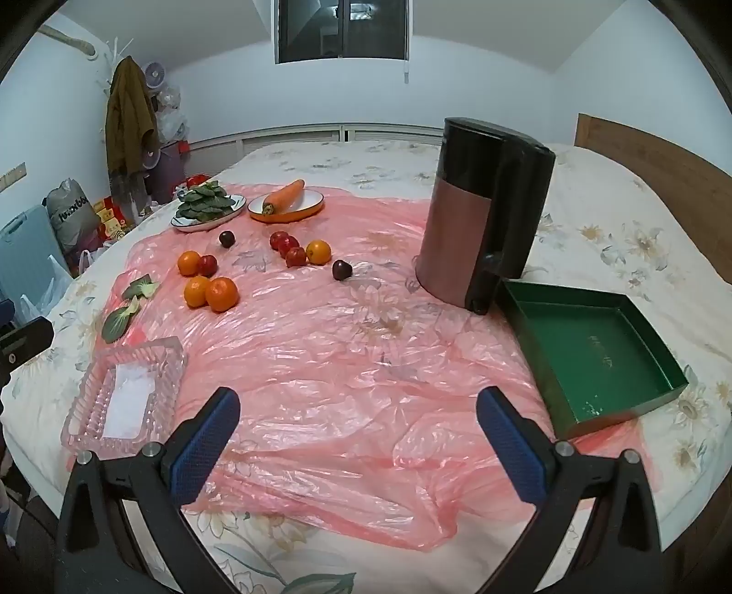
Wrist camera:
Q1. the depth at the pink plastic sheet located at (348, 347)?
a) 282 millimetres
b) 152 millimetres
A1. a)

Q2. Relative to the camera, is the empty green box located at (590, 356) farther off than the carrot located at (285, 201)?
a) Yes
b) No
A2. b)

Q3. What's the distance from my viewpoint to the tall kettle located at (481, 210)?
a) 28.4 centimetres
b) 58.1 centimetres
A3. a)

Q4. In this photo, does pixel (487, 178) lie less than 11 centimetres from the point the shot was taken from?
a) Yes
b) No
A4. b)

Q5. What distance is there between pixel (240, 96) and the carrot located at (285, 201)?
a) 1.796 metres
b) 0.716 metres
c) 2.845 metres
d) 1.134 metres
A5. a)

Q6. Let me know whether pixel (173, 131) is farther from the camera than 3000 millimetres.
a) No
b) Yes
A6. a)

